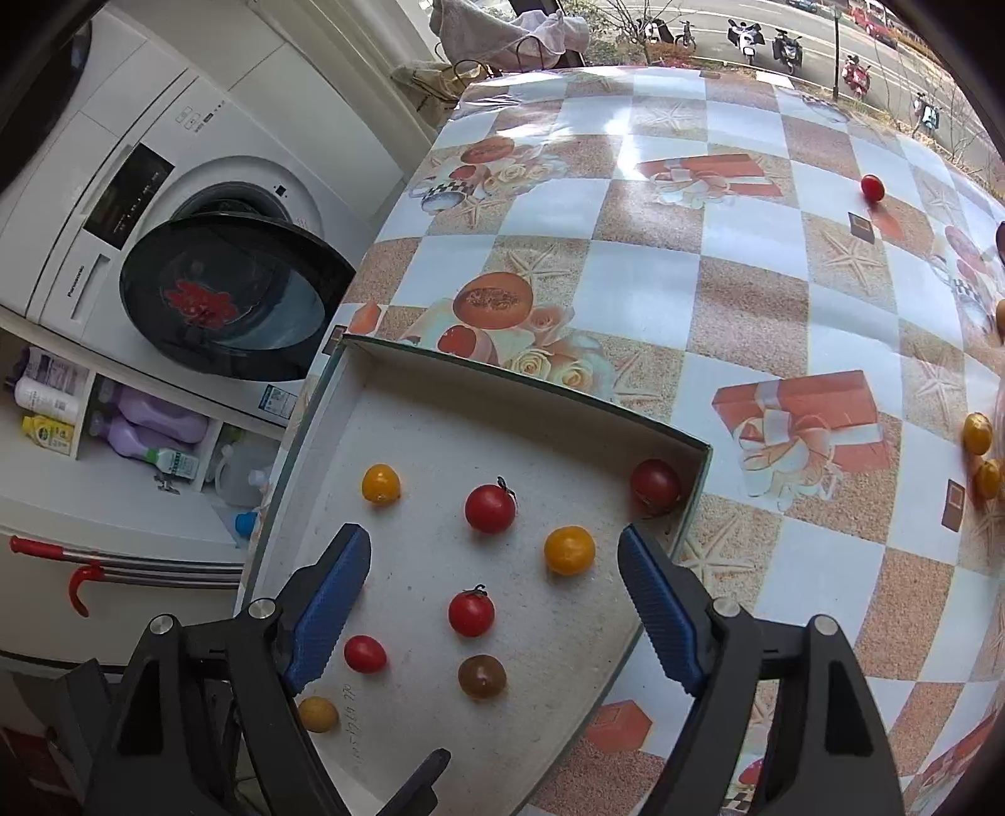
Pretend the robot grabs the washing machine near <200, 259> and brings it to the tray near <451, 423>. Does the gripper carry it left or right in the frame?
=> right
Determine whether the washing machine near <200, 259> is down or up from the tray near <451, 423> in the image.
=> up
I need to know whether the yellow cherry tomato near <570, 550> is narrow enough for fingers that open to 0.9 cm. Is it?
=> No.
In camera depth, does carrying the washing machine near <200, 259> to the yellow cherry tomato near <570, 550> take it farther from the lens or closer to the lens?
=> closer
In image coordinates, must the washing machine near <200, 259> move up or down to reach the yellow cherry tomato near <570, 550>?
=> down
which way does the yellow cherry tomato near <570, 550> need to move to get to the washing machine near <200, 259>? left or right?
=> left
